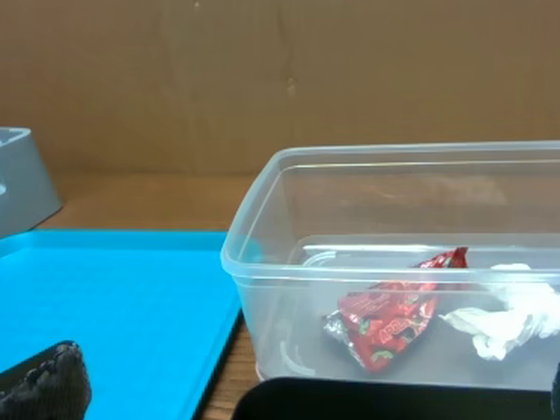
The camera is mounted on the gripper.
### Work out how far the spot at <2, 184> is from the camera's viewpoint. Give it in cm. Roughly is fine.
55 cm

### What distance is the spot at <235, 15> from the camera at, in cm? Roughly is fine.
58 cm

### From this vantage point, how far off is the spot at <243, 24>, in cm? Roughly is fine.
58 cm

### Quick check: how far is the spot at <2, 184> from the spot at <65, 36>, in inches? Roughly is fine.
9 in

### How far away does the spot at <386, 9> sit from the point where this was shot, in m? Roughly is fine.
0.53 m

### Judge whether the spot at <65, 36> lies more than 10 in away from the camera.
Yes

